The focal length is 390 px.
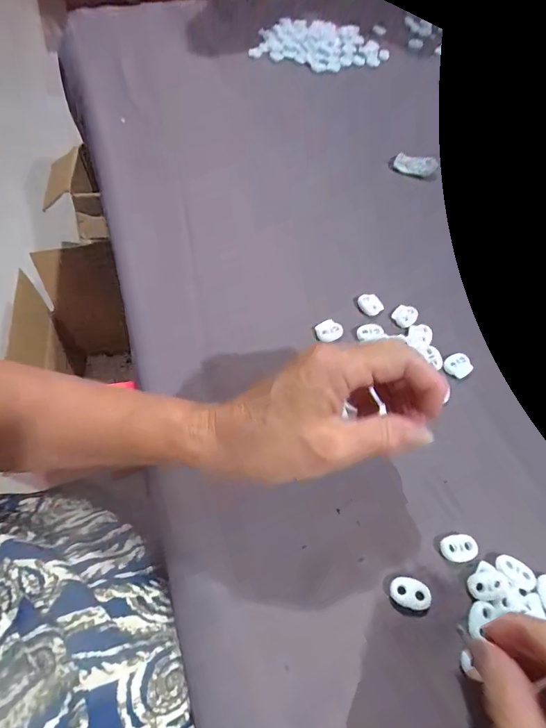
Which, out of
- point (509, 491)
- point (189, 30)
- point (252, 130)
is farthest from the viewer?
point (252, 130)

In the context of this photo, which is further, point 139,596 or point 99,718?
point 139,596

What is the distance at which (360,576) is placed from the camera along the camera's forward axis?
238 millimetres

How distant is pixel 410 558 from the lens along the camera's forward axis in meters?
0.241

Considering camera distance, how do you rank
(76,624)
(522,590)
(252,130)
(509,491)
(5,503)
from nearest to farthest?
1. (76,624)
2. (522,590)
3. (5,503)
4. (509,491)
5. (252,130)

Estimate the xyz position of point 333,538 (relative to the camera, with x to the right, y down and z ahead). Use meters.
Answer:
(0.038, 0.110, 0.248)

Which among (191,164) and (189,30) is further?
(191,164)

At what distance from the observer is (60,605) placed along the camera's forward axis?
208 mm

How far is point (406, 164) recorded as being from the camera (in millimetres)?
455

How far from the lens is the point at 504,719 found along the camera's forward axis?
168mm

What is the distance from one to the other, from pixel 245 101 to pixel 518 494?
759 mm

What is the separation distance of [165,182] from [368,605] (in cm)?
92.0

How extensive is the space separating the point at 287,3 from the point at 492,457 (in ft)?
3.353

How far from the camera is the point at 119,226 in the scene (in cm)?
98.8

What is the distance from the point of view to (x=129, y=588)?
239mm

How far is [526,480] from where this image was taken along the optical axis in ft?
1.322

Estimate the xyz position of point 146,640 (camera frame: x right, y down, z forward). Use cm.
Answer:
(-7.1, 15.5, 22.0)

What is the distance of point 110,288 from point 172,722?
2.369ft

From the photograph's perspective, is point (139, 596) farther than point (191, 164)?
No

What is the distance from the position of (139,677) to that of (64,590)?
0.199 feet

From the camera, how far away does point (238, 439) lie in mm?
195

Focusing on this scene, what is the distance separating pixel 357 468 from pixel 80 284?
2.259 feet

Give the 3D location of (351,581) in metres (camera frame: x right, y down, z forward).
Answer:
(0.047, 0.132, 0.237)
